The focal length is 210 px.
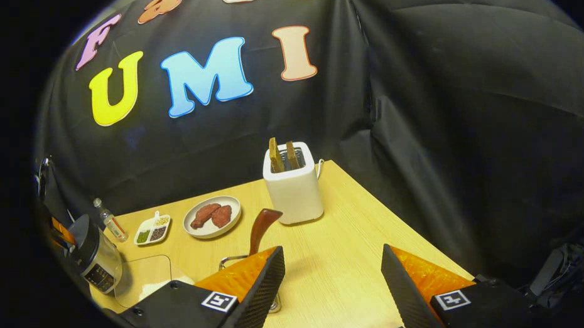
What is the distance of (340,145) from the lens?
0.956 m

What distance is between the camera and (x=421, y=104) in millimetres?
630

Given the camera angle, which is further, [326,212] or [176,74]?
[176,74]

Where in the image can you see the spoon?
(260, 228)

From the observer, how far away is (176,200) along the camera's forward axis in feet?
2.555

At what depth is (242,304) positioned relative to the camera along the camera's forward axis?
0.230 feet

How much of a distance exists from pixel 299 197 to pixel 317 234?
0.106m

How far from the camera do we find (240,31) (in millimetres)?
657

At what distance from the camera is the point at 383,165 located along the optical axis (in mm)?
854

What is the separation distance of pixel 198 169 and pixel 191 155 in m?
0.067

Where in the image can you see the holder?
[232,261]

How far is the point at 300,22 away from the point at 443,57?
65.1 centimetres

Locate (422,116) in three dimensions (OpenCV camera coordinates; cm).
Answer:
(49.5, -21.4, 64.3)

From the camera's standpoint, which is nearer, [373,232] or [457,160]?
[373,232]

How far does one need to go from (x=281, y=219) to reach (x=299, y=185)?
11.9 cm

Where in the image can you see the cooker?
(93,253)

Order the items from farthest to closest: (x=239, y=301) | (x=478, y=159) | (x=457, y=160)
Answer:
(x=457, y=160), (x=478, y=159), (x=239, y=301)

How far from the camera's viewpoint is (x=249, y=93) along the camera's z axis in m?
0.760

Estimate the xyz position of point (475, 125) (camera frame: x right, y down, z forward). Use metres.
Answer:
(0.570, -0.147, 0.431)

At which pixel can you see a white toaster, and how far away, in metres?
(292, 184), 0.436 metres

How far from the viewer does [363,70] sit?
0.824 meters
